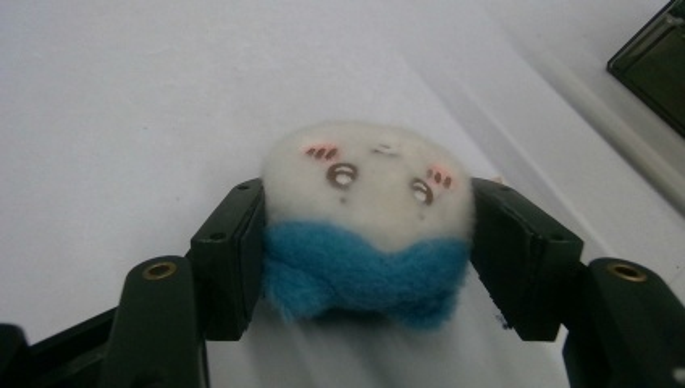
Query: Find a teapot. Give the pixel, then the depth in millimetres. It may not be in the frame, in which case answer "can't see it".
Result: can't see it
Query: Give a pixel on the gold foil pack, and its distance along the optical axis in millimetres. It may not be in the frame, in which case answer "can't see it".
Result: can't see it
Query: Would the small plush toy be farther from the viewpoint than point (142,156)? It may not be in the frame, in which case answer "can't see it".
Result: No.
